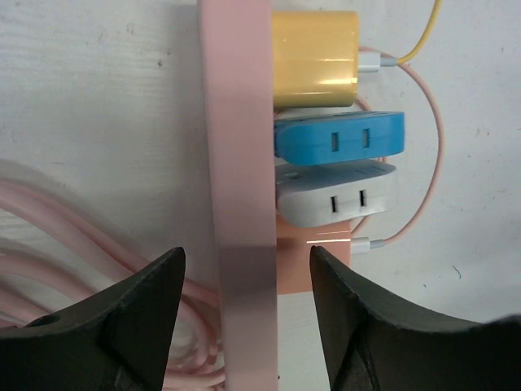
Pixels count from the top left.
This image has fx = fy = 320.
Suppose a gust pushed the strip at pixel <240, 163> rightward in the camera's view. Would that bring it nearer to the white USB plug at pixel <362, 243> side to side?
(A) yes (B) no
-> (A)
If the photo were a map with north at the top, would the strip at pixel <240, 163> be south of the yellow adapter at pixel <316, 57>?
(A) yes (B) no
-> (A)
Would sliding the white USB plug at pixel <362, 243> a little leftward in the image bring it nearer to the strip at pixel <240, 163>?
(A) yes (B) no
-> (A)
